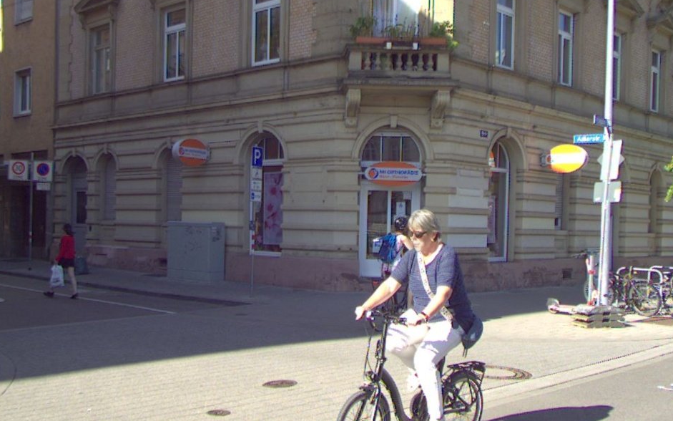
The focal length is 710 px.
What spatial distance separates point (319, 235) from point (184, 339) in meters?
7.40

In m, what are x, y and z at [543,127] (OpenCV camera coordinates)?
(5.34, -2.08, 19.17)

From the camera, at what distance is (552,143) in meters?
19.5

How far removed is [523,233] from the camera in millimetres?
18724

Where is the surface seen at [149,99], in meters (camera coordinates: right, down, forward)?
(-5.47, -3.13, 20.39)

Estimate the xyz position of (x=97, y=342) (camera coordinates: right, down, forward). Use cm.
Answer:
(-315, 167, 905)

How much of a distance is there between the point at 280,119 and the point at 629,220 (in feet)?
39.4

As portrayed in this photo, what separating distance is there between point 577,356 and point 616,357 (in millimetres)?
453

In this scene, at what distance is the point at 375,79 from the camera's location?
50.6 feet

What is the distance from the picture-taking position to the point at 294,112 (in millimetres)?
17056

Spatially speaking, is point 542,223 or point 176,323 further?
point 542,223

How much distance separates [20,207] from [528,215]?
58.2 feet

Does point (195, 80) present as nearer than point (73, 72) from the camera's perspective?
Yes

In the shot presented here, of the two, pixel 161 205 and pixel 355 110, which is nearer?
pixel 355 110

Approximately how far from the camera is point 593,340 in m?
10.5

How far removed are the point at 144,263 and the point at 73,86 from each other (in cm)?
672

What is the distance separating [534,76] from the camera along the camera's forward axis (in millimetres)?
18831

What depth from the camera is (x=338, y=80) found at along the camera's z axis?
16368mm

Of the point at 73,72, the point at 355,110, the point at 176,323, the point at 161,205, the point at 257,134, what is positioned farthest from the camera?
the point at 73,72

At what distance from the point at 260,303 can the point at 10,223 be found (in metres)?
15.1

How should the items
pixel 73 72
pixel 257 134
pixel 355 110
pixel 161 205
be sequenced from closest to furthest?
1. pixel 355 110
2. pixel 257 134
3. pixel 161 205
4. pixel 73 72

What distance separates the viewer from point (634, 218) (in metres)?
22.9

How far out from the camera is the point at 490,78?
17571 millimetres
